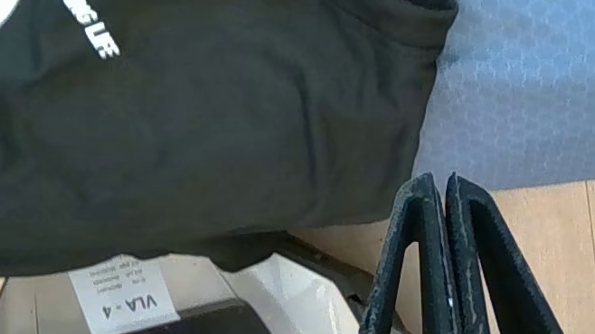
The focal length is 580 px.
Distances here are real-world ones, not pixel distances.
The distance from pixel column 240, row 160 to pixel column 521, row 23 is 0.140 metres.
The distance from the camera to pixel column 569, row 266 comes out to 0.772 metres.
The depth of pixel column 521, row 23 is 0.233 metres.
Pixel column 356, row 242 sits 0.768 metres from the camera.
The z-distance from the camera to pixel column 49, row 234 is 0.330 metres.
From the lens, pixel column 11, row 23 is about 0.258 metres away.
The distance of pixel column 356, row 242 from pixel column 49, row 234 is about 0.489 metres.
